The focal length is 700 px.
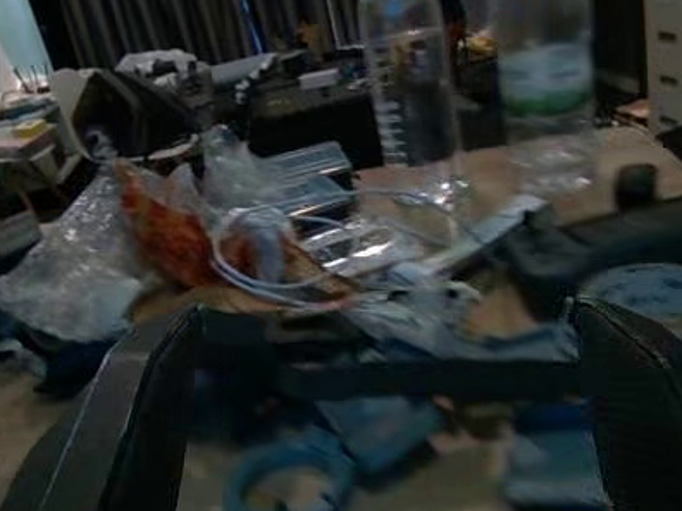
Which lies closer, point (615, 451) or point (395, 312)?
point (615, 451)

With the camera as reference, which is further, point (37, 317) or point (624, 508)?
point (37, 317)

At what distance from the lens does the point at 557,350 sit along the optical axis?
33.5 centimetres

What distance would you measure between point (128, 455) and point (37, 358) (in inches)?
16.37

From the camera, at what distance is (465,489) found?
283mm

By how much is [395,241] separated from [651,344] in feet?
1.28

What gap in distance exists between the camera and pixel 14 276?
400 mm

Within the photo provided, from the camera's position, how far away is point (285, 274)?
0.43 metres

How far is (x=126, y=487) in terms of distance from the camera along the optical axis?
2.85 inches

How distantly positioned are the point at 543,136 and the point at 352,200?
0.512 feet

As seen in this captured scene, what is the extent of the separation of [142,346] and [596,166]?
1.753 feet

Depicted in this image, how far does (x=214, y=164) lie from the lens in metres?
0.54

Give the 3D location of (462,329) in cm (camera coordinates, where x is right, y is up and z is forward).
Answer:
(6.3, -3.8, 36.4)

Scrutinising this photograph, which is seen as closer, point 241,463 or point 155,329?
point 155,329

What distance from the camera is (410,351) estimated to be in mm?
340

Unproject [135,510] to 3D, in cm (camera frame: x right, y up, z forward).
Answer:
(-2.2, -2.7, 7.5)

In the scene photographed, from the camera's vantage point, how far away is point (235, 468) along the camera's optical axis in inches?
12.29

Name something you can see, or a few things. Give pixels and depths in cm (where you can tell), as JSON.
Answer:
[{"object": "bottles", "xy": [405, 59]}, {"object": "bag", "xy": [152, 240], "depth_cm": 42.7}]
